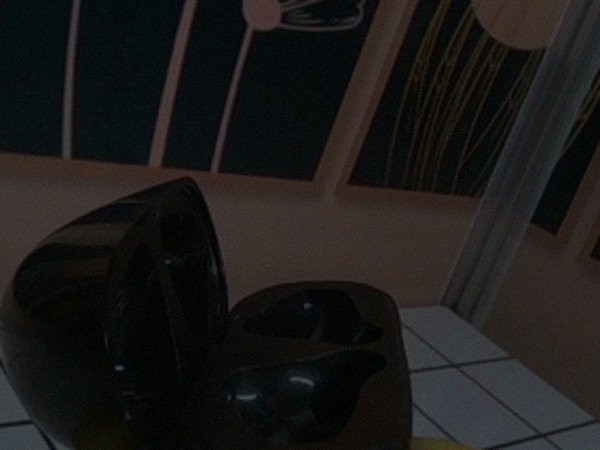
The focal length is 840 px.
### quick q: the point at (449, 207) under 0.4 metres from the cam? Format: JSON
{"value": false}

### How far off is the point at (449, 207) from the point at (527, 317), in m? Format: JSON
{"value_m": 0.149}

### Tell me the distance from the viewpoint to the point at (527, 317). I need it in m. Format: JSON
{"value_m": 0.903}

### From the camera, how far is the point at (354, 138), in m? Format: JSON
{"value_m": 0.739}

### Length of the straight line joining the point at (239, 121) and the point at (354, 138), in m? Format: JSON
{"value_m": 0.128}

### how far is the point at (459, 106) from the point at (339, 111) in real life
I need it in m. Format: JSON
{"value_m": 0.156}

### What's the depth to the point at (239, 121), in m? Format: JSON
{"value_m": 0.652}

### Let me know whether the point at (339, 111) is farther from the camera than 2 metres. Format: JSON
{"value": false}

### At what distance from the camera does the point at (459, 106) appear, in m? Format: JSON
{"value_m": 0.808}

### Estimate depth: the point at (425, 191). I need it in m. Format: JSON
{"value_m": 0.840}

